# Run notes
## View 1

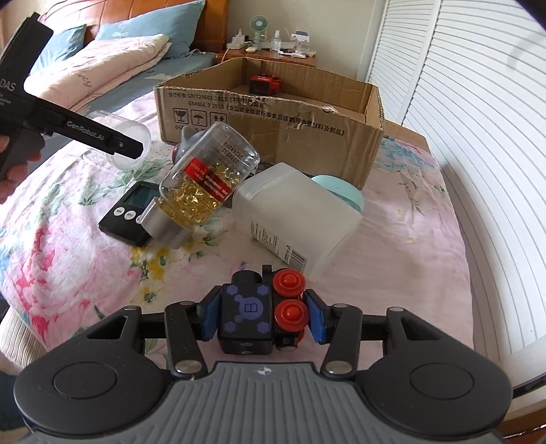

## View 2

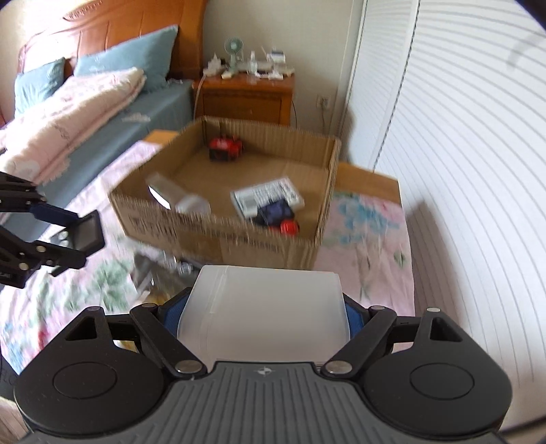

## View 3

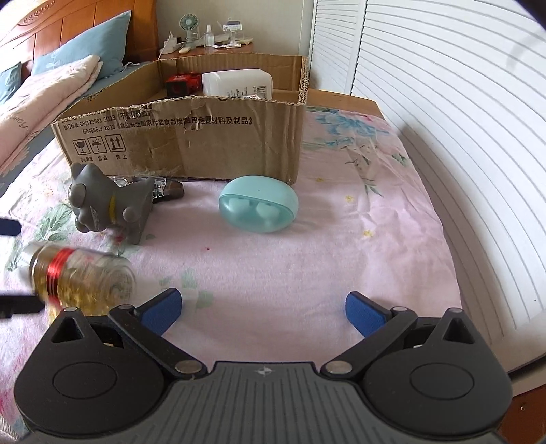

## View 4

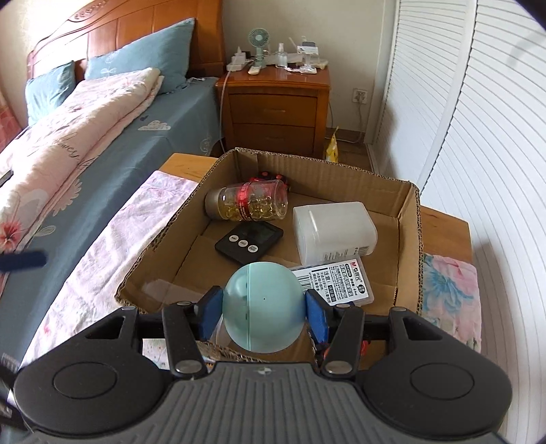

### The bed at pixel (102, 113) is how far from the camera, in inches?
approx. 26.2 in

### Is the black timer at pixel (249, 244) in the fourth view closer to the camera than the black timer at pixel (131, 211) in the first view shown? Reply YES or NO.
NO

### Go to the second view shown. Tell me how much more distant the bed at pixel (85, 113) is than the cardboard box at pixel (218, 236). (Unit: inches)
approx. 16.9 in

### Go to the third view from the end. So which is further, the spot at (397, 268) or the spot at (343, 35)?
the spot at (343, 35)

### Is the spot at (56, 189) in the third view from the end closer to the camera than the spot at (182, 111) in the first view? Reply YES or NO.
NO

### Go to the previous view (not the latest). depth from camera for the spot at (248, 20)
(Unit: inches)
approx. 40.7 in

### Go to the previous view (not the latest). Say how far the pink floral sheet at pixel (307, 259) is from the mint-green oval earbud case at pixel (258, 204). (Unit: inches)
approx. 2.0 in

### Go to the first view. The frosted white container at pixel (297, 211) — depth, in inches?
approx. 6.8 in

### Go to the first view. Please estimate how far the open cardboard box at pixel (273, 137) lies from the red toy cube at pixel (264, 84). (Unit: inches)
approx. 8.2 in

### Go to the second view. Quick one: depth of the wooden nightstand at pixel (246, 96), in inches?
approx. 41.0 in

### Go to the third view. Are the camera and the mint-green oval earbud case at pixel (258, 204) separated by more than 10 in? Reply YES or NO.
NO

